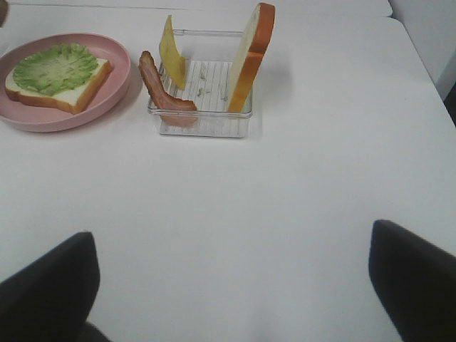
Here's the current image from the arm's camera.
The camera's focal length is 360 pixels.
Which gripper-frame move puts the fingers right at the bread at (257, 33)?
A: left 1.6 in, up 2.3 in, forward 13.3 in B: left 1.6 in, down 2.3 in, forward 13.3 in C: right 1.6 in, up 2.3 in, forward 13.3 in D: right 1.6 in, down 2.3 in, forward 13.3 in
C
